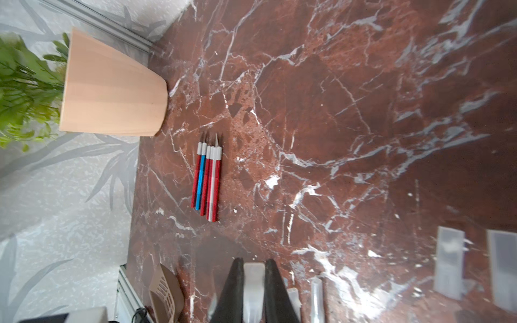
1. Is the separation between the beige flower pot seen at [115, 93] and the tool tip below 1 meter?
yes
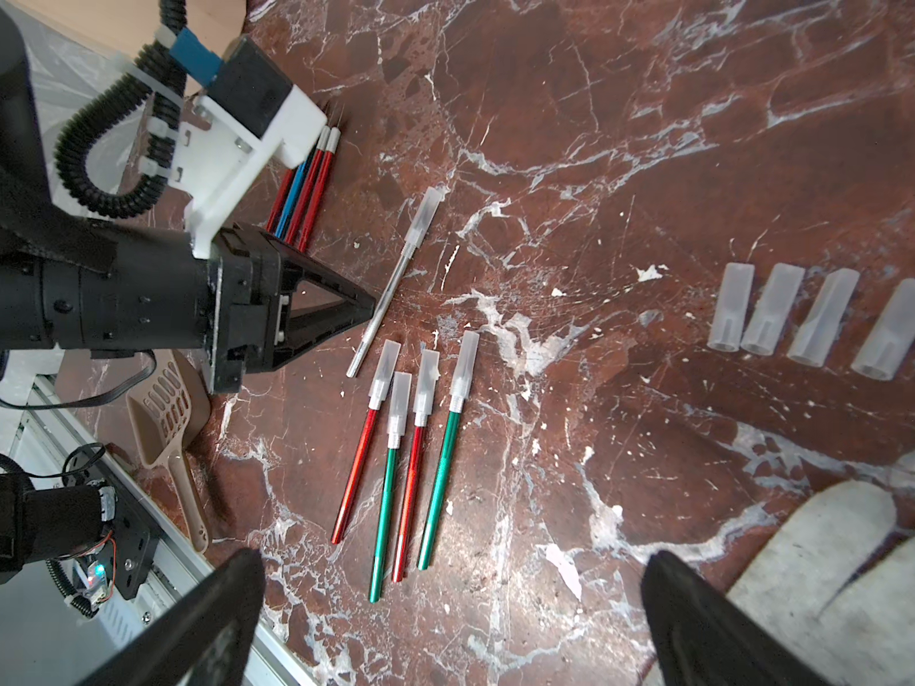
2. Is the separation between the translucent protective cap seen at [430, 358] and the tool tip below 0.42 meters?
yes
